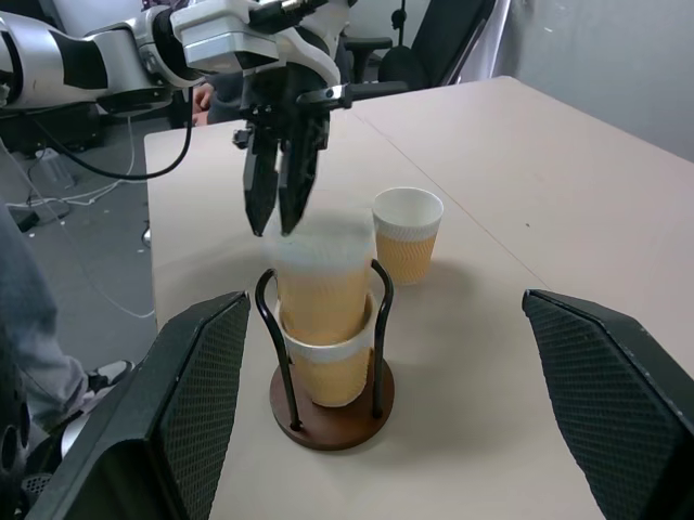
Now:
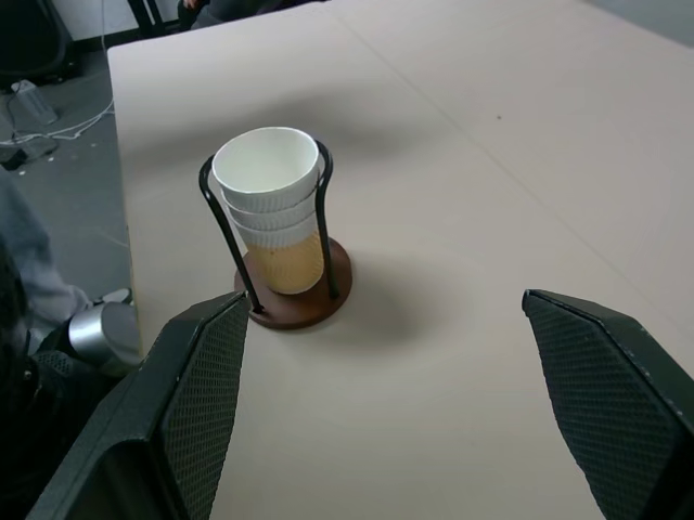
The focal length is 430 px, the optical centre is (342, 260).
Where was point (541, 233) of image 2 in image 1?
hidden
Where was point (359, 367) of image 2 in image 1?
[404, 495]
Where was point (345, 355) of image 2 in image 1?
[388, 480]
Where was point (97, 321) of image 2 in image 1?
hidden
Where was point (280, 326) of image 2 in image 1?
[318, 446]
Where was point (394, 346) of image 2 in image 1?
[440, 471]
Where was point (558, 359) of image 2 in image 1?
on the gripper
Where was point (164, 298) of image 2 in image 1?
hidden
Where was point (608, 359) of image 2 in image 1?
on the gripper
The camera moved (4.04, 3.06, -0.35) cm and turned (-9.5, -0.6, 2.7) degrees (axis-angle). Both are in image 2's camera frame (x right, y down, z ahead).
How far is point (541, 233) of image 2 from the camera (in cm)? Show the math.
In image 1: hidden, so can't triangulate
Estimated depth ≈ 40.4 cm
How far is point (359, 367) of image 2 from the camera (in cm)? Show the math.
In image 1: (404, 495)
Lens distortion: small
With the camera's turn undone = (404, 495) rotated by (9.5, 0.6, -2.7) degrees = (413, 407)
Shift in x = 413 - 359 = 54 px
Pixels from centre = 413 - 342 = 71 px
Depth = (focal length · move right - pixels from centre · move ahead) / shift = (430 · 4.04 - 71 · (-0.35)) / 54 = (1737.2 - (-24.85)) / 54 = 1762.05 / 54 = 32.6 cm
